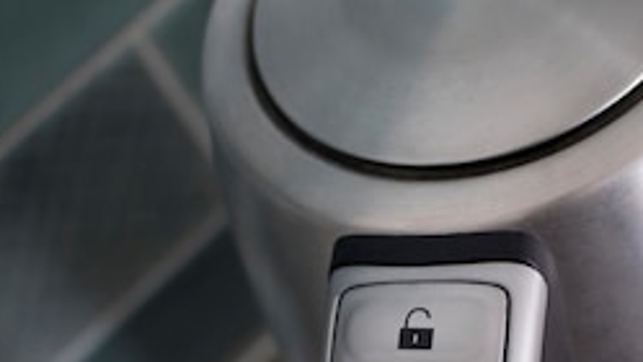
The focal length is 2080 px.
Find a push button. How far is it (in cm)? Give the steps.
Location: (422, 332)
Edges: (334, 337), (507, 327)
Apparent span = √((507 - 334)² + (337 - 327)²) = 173 px
Physical span ≈ 3.5 cm
Distance from the camera = focal length × physical span / apparent span = 2080 × 3.5 / 173 = 42.1 cm
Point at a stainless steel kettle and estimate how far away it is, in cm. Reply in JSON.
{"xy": [597, 296], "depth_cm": 43.9}
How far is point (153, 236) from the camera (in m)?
0.65
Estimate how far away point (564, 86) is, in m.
0.43
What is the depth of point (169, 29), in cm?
61.4
